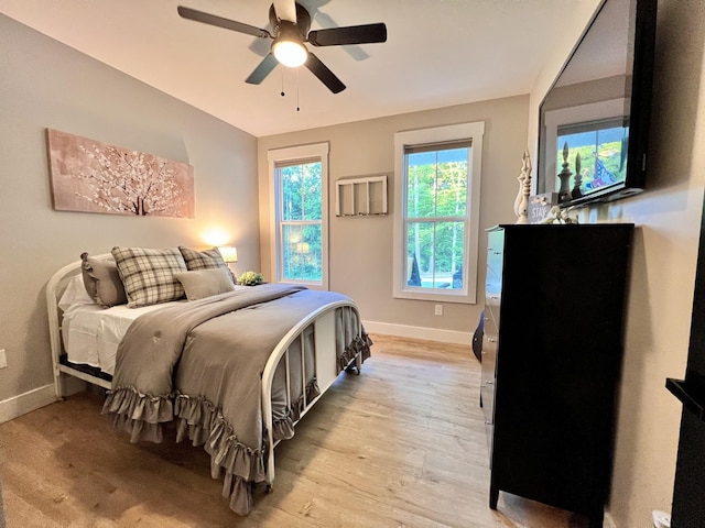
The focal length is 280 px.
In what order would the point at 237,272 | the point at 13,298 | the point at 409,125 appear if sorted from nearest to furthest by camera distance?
the point at 13,298 < the point at 409,125 < the point at 237,272

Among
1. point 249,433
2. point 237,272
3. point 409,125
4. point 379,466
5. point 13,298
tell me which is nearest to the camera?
point 249,433

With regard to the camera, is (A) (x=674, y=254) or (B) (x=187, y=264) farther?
(B) (x=187, y=264)

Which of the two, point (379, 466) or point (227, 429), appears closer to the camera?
point (227, 429)

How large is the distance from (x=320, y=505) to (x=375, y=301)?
2.37m

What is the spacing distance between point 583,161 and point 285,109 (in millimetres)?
2826

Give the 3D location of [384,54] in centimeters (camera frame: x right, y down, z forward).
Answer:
(25, -162, 217)

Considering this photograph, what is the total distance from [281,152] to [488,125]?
101 inches

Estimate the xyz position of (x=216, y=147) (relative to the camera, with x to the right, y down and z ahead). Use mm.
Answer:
(-1624, -1387, 3350)

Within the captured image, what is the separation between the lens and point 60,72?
2.05 metres

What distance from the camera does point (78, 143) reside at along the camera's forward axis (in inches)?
83.8

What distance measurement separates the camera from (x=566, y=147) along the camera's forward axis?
148 centimetres

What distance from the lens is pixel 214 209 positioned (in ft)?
11.0

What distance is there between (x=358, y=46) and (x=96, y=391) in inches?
131

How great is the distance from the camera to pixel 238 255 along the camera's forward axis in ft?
12.2

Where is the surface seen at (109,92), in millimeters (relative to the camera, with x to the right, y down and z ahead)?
(-2019, -1424, 2332)

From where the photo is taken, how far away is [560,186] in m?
1.58

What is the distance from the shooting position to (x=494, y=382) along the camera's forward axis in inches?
53.9

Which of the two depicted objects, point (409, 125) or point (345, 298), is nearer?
point (345, 298)

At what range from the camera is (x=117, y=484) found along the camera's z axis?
138cm

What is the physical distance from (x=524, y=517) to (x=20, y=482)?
2408mm

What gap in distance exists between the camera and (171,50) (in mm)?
2139

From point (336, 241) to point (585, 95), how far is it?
274 cm
